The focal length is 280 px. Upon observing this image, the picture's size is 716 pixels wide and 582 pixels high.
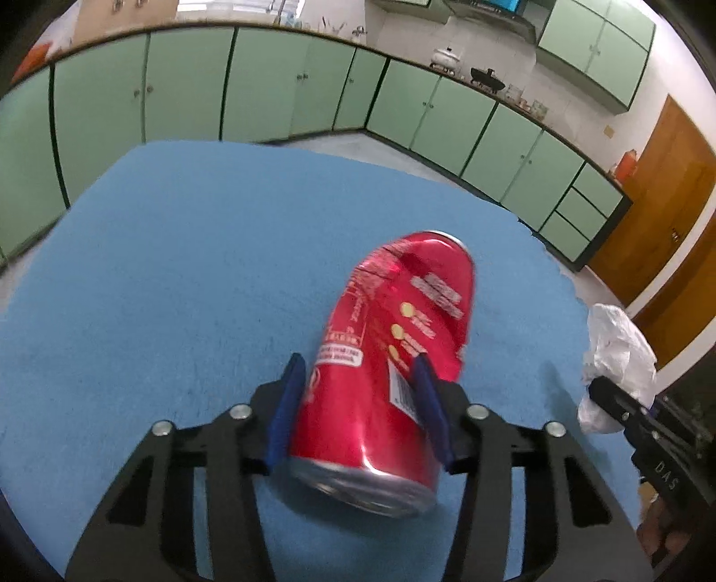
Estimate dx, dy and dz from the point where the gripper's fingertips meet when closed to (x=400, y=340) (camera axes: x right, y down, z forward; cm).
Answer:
(1.7, -1.5, -1.4)

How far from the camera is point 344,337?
0.347 feet

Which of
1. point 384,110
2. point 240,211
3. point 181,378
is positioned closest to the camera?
point 181,378

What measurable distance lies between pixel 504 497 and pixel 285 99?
67.40 inches

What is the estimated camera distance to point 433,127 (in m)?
1.741

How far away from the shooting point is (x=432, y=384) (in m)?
0.087

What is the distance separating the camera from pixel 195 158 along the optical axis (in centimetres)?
22.4

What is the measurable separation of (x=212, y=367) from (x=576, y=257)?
223.1 centimetres

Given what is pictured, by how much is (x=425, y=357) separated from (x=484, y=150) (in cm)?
202.8

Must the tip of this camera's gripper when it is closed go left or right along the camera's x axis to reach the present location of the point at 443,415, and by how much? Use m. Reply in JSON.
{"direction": "right", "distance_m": 0.025}

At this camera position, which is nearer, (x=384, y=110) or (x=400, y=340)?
(x=400, y=340)

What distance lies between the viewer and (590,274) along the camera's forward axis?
1813 mm

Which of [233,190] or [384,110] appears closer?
[233,190]

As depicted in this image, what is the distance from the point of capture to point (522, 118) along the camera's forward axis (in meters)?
1.327

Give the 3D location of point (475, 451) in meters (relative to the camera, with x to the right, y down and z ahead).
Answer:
(0.031, 0.043, 0.060)

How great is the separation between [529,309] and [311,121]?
1.818 meters

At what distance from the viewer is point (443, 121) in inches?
65.66

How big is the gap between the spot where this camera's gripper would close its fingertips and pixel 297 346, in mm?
33

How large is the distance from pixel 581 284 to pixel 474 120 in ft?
4.732

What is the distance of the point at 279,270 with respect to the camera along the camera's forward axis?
163 mm

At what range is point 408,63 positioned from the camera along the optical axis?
1.529 metres

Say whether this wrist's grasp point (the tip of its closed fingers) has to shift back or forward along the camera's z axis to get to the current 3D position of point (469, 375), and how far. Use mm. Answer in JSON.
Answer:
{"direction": "forward", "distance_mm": 24}

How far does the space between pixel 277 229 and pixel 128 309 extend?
0.379ft

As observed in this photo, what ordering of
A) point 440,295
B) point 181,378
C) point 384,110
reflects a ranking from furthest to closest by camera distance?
point 384,110 > point 440,295 > point 181,378

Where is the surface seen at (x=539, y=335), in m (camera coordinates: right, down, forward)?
(0.152, 0.036, 0.196)

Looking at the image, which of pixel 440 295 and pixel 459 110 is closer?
pixel 440 295

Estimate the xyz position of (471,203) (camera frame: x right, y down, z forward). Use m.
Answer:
(0.146, -0.118, 0.329)
